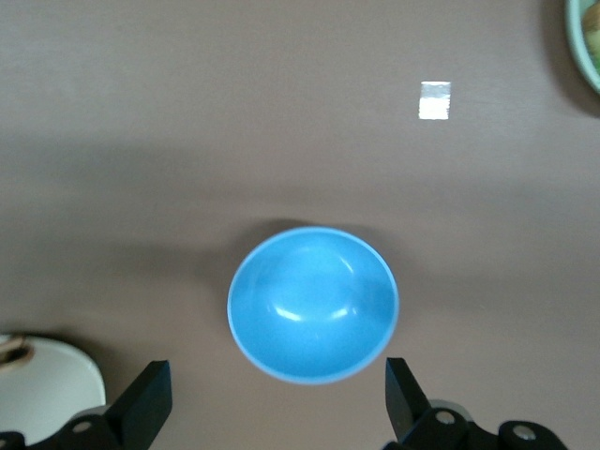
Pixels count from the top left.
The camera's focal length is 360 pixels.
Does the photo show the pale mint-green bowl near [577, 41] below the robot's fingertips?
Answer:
No.
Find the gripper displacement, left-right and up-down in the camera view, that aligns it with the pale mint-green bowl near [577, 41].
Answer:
Right 216 millimetres, then up 193 millimetres.
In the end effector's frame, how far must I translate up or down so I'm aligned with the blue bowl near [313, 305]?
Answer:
Down 24 millimetres.
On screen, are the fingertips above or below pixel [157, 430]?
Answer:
Above.
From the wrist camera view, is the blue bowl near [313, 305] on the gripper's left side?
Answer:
No.
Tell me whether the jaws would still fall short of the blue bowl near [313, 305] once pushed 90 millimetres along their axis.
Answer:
Yes.
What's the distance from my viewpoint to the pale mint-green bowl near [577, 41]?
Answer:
271 millimetres.
